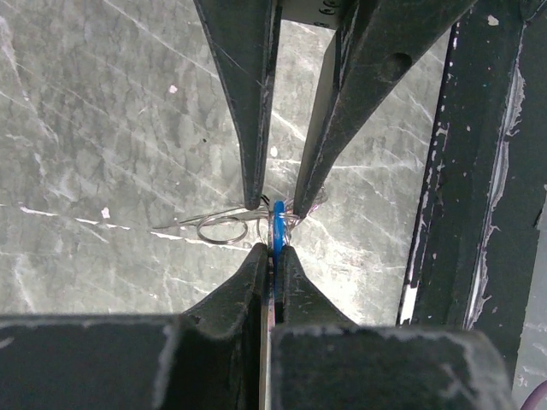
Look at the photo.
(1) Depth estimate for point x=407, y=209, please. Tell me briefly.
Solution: I'd estimate 31.6 centimeters.
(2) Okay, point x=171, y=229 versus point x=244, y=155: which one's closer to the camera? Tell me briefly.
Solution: Point x=244, y=155 sits closer.
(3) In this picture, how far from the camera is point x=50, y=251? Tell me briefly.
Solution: 29.2 centimeters from the camera.
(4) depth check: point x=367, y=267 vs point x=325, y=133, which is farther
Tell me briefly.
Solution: Point x=367, y=267 is further away.
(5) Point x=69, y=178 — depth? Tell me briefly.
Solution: 29.3 centimeters or so.
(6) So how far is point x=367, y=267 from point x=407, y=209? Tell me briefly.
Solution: I get 6.2 centimeters.
